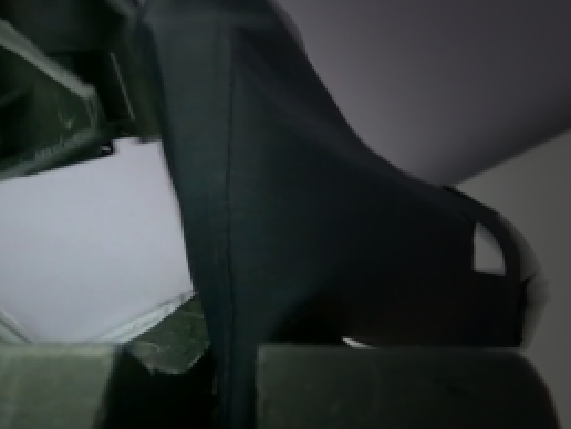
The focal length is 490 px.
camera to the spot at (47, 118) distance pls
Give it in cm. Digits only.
16.3
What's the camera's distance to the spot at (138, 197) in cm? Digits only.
68.6
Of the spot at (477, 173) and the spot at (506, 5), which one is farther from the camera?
spot at (477, 173)
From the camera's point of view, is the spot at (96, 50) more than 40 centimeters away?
No
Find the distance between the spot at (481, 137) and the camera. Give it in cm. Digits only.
75.1
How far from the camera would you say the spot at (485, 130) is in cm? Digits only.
74.5
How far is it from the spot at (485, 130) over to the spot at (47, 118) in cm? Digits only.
70.2
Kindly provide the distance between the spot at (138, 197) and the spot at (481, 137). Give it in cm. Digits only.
51.7
